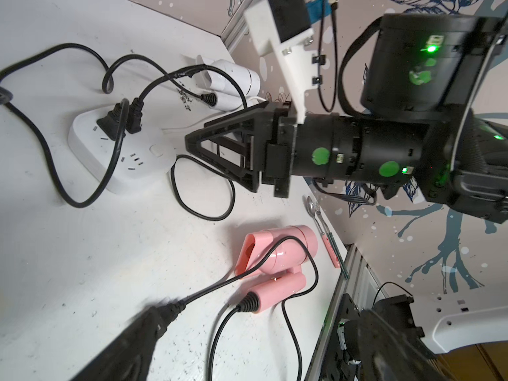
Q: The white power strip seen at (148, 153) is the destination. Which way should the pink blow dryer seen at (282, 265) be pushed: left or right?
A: left
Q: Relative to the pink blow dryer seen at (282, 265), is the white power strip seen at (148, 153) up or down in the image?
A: up
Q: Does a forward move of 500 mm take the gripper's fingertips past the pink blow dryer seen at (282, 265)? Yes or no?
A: Yes
